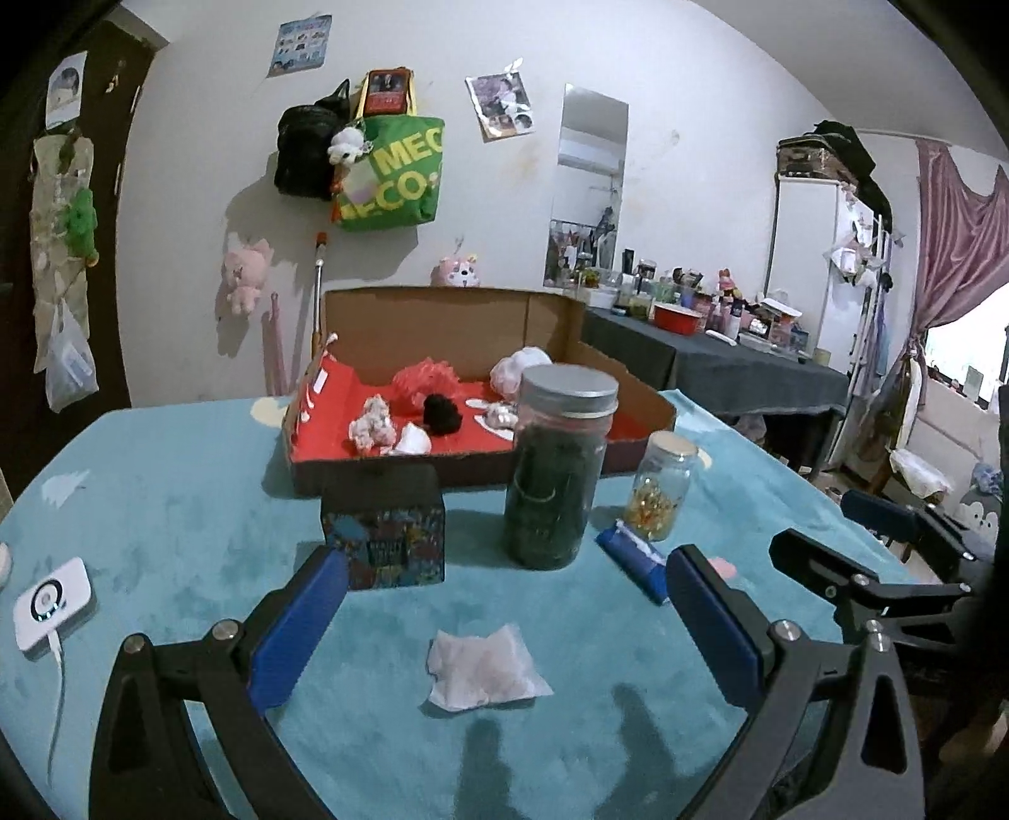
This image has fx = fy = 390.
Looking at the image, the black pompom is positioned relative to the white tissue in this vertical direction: up.
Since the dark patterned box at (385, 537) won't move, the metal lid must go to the left in the image to meet it.
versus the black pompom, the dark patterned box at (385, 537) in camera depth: closer
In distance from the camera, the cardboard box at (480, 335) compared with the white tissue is farther.
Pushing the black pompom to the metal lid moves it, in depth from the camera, closer
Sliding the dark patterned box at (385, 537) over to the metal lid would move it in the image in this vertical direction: up.
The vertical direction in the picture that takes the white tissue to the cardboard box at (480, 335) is up.
